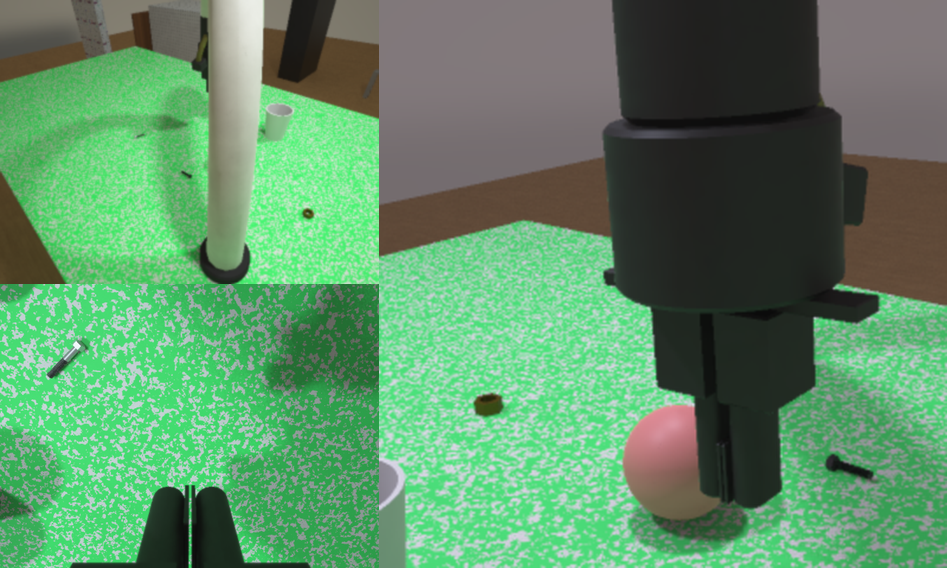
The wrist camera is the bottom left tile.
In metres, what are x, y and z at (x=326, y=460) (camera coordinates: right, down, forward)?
(0.118, 0.030, 0.226)

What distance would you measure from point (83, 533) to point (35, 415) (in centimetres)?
11.5

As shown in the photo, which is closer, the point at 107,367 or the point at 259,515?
the point at 107,367

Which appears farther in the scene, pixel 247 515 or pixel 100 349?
pixel 247 515

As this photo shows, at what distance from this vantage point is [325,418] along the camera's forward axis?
21.6 cm

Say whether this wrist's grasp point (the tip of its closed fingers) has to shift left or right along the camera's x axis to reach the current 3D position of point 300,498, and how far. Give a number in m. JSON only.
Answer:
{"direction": "right", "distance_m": 0.099}

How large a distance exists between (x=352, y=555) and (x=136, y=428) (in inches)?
9.47

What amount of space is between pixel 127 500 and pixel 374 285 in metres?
0.255

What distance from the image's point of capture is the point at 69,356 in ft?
0.627

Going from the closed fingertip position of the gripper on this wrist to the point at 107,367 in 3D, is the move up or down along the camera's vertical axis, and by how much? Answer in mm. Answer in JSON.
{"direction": "up", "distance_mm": 77}

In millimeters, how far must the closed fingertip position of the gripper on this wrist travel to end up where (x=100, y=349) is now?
148

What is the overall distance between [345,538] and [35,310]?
32.7 cm

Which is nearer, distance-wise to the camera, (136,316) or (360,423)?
(136,316)

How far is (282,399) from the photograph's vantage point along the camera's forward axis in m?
0.210

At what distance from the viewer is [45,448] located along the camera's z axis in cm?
21.7

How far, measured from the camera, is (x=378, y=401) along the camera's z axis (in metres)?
0.213

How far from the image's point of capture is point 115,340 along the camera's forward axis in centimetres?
19.5

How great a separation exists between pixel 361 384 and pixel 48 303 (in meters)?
0.245

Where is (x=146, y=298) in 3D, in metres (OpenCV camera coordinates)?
(-0.030, -0.091, 0.188)

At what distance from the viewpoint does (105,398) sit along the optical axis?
0.207 meters

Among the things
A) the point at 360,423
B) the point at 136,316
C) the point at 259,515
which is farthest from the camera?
the point at 259,515

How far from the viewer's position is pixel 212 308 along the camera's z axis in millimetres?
190

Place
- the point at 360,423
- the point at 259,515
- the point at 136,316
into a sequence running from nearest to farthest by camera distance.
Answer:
the point at 136,316 → the point at 360,423 → the point at 259,515

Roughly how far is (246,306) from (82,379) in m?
0.135

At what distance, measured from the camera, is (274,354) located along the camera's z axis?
200mm

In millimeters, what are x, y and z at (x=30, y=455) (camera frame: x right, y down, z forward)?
(-133, 25, 218)

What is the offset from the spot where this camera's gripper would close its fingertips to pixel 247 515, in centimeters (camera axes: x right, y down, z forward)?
(5.3, 4.9, 13.9)
